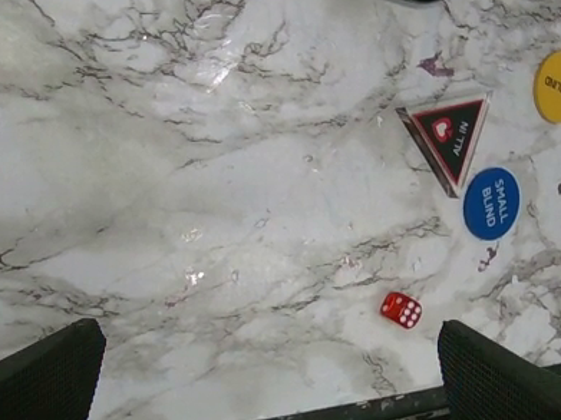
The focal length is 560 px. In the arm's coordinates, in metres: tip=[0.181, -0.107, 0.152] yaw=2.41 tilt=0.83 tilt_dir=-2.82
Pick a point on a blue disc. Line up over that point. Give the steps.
Blue disc: pixel (491, 202)
Where the gripper would land: (138, 253)
Error right in the image ≈ 0.232 m
Error up in the image ≈ 0.017 m
Image right, in the arm's axes = (cos(yaw), sin(yaw)) = (cos(2.41), sin(2.41)) = (-0.744, 0.668)
Image up, in the arm's axes = (-sin(yaw), cos(yaw)) = (-0.668, -0.744)
Move = error right × image right + error up × image up = 0.232 × (-0.744, 0.668) + 0.017 × (-0.668, -0.744) = (-0.184, 0.142) m
Goal = tip + move = (0.181, -0.107) + (-0.184, 0.142) = (-0.003, 0.035) m
Length of the move = √((-0.184)² + 0.142²) = 0.232 m
Already lined up (within 0.02 m)? 0.232 ≥ 0.02, so no
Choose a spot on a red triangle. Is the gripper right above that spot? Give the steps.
Red triangle: pixel (451, 139)
Where the gripper would land: (138, 253)
Error right in the image ≈ 0.189 m
Error up in the image ≈ 0.058 m
Image right, in the arm's axes = (cos(yaw), sin(yaw)) = (cos(2.41), sin(2.41)) = (-0.744, 0.668)
Image up, in the arm's axes = (-sin(yaw), cos(yaw)) = (-0.668, -0.744)
Move = error right × image right + error up × image up = 0.189 × (-0.744, 0.668) + 0.058 × (-0.668, -0.744) = (-0.179, 0.083) m
Goal = tip + move = (0.181, -0.107) + (-0.179, 0.083) = (0.002, -0.024) m
Length of the move = √((-0.179)² + 0.083²) = 0.197 m
Lined up (within 0.02 m)? 0.197 ≥ 0.02, so no
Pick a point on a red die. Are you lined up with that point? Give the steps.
Red die: pixel (401, 310)
Where the gripper would land: (138, 253)
Error right in the image ≈ 0.151 m
Error up in the image ≈ -0.044 m
Image right, in the arm's axes = (cos(yaw), sin(yaw)) = (cos(2.41), sin(2.41)) = (-0.744, 0.668)
Image up, in the arm's axes = (-sin(yaw), cos(yaw)) = (-0.668, -0.744)
Move = error right × image right + error up × image up = 0.151 × (-0.744, 0.668) + (-0.044) × (-0.668, -0.744) = (-0.083, 0.134) m
Goal = tip + move = (0.181, -0.107) + (-0.083, 0.134) = (0.098, 0.027) m
Length of the move = √((-0.083)² + 0.134²) = 0.158 m
Lined up (within 0.02 m)? 0.158 ≥ 0.02, so no
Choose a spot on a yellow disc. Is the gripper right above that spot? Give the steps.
Yellow disc: pixel (560, 86)
Where the gripper would land: (138, 253)
Error right in the image ≈ 0.290 m
Error up in the image ≈ 0.096 m
Image right, in the arm's axes = (cos(yaw), sin(yaw)) = (cos(2.41), sin(2.41)) = (-0.744, 0.668)
Image up, in the arm's axes = (-sin(yaw), cos(yaw)) = (-0.668, -0.744)
Move = error right × image right + error up × image up = 0.290 × (-0.744, 0.668) + 0.096 × (-0.668, -0.744) = (-0.280, 0.122) m
Goal = tip + move = (0.181, -0.107) + (-0.280, 0.122) = (-0.099, 0.015) m
Length of the move = √((-0.280)² + 0.122²) = 0.305 m
Lined up (within 0.02 m)? 0.305 ≥ 0.02, so no
